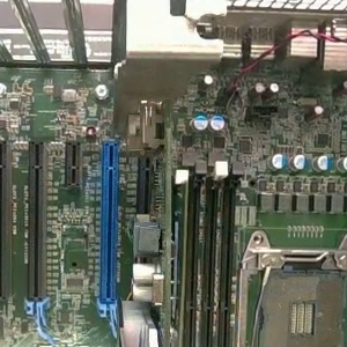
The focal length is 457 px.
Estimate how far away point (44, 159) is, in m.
0.259
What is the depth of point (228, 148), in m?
0.263
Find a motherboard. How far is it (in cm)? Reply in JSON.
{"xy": [72, 276], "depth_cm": 26.5}
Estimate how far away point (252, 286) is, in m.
0.267
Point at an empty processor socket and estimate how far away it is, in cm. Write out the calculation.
Pixel: (302, 319)
Edges: (260, 317), (344, 322)
Size in pixels = sqrt((344 - 260)^2 + (322 - 317)^2) = 84 px
True size: about 5.1 cm
Distance from the camera = focal length * true size / size in pixels = 457 * 5.1 / 84 = 27.7 cm
